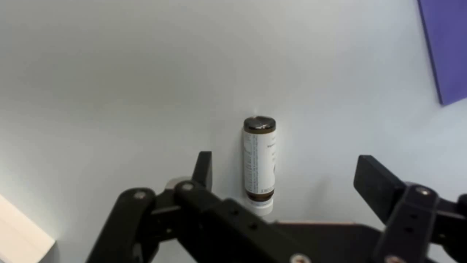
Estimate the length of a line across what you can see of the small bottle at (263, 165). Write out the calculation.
Physical span ≈ 2.3 cm
Edge pixels: (244, 166), (275, 165)
Span in pixels = sqrt((275 - 244)^2 + (166 - 165)^2) = 31 px
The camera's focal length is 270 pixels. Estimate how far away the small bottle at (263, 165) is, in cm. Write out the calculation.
Distance from the camera = focal length * physical span / span in pixels = 270 * 2.3 / 31 = 20.0 cm
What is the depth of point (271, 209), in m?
0.224
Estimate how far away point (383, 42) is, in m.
0.182
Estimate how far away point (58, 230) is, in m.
0.253
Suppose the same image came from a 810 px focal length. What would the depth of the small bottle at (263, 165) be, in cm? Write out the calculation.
Distance from the camera = focal length * physical span / span in pixels = 810 * 2.3 / 31 = 60.1 cm
